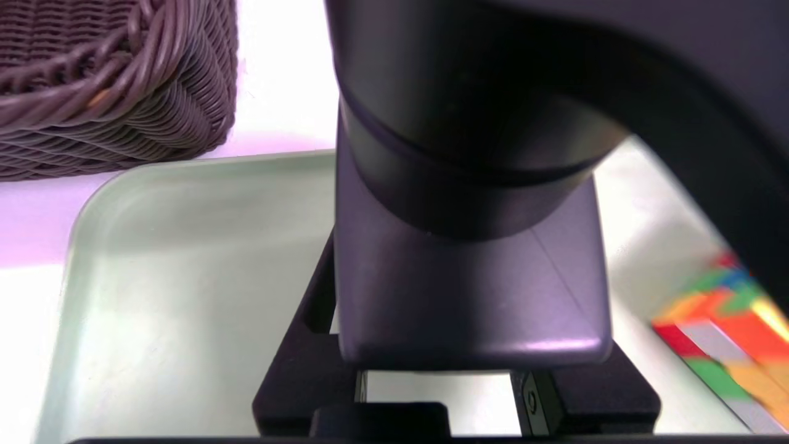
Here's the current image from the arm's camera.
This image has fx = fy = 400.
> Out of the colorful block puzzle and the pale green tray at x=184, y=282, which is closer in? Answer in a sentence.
The colorful block puzzle sits closer.
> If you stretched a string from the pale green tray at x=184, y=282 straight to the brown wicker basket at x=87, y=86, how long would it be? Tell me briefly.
Close to 10.6cm.
